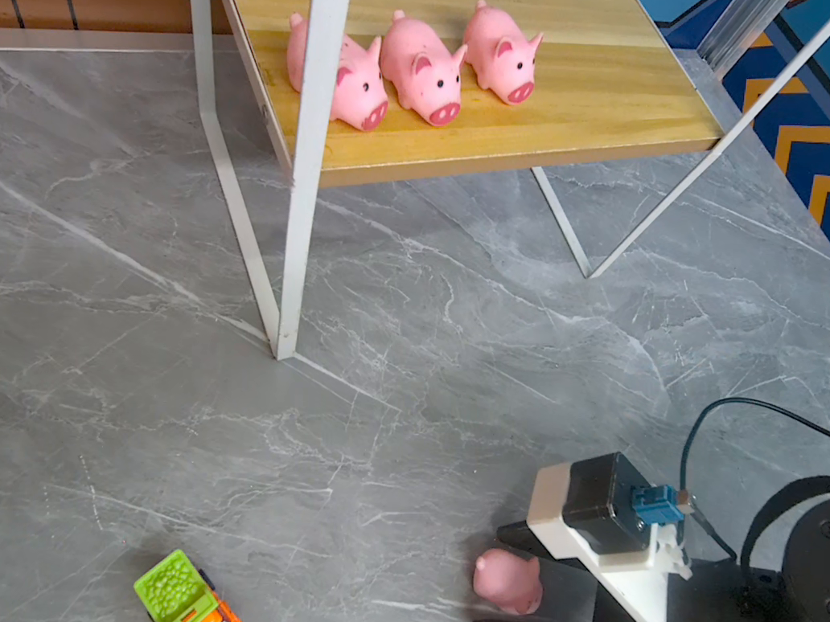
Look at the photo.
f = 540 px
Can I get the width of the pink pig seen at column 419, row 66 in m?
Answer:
0.041 metres
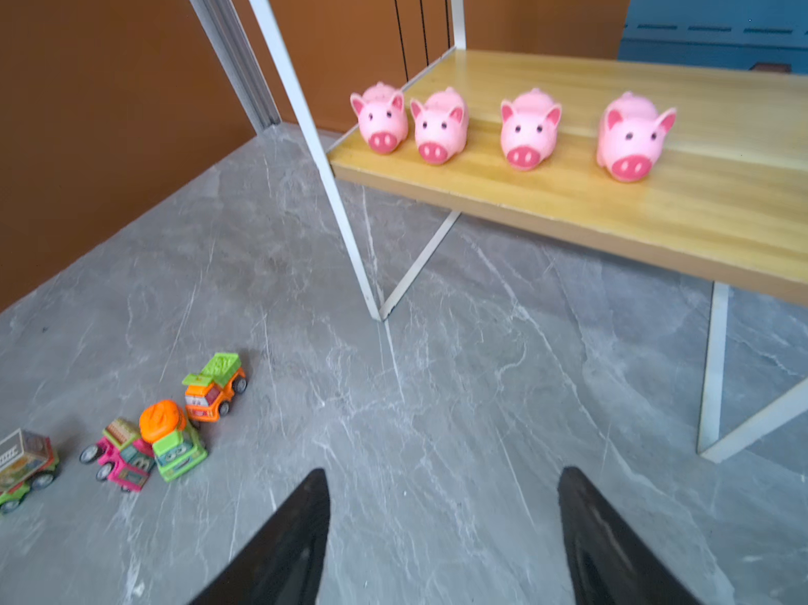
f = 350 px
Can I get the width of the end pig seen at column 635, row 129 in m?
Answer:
0.032 metres
